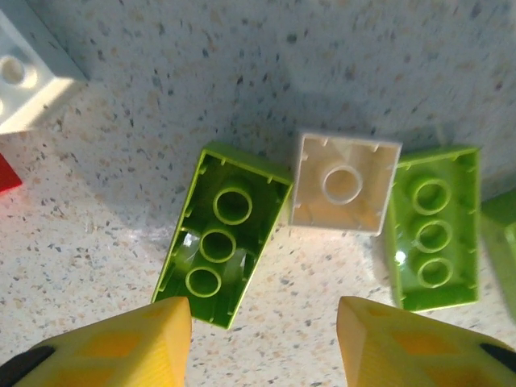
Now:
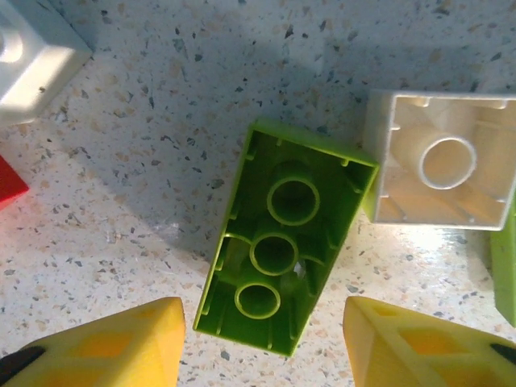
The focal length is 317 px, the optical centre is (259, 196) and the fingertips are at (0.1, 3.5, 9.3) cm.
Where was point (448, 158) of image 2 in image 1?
[344, 182]
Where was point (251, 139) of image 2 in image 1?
[203, 158]
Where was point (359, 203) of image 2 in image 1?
[279, 210]
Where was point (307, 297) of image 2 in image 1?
[242, 281]
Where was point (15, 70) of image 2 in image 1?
[30, 93]
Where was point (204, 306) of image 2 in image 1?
[161, 284]
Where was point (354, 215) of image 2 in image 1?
[276, 219]
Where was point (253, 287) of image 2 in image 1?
[200, 271]
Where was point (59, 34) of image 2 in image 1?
[64, 67]
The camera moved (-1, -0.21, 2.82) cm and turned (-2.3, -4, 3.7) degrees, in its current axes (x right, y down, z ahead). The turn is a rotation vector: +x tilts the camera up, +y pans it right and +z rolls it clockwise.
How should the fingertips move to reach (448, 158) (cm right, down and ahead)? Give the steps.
Same point in image 1: (344, 182)
Lens distortion: small
Corrected for the turn = (344, 182) rotated by (2.3, 4, -3.7) degrees = (367, 162)
Parallax in x = 367 − 448 = -81 px
Pixels from centre = 367 − 259 = 108 px
Depth = (focal length × move right − pixels from centre × move ahead) / parallax = (317 × (-1) − 108 × 2.82) / (-81) = (-317 − 304.56) / (-81) = -621.56 / (-81) = 7.7 cm
Right of the camera = (x − centre x) × depth / focal length = (448 − 259) × 7.7 / 317 = 4.6 cm
Down from the camera = (y − centre y) × depth / focal length = (158 − 196) × 7.7 / 317 = -0.9 cm
From the fingertips = (right, down, depth) − fingertips = (4.6, -0.9, 7.7) − (0.1, 3.5, 9.3) = (4.5, -4.4, -1.6) cm
If I closed now, would that point be between the fingertips? no
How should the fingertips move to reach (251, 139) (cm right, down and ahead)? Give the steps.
Same point in image 1: (203, 158)
Lens distortion: small
Corrected for the turn = (203, 158) rotated by (2.3, 4, -3.7) degrees = (223, 148)
Parallax in x = 223 − 251 = -28 px
Pixels from centre = 223 − 259 = -36 px
Depth = (focal length × move right − pixels from centre × move ahead) / parallax = (317 × (-1) − (-36) × 2.82) / (-28) = (-317 − (-101.52)) / (-28) = -215.48 / (-28) = 7.7 cm
Right of the camera = (x − centre x) × depth / focal length = (251 − 259) × 7.7 / 317 = -0.2 cm
Down from the camera = (y − centre y) × depth / focal length = (139 − 196) × 7.7 / 317 = -1.4 cm
From the fingertips = (right, down, depth) − fingertips = (-0.2, -1.4, 7.7) − (0.1, 3.5, 9.3) = (-0.3, -4.9, -1.6) cm
If I closed now, would that point be between the fingertips? no
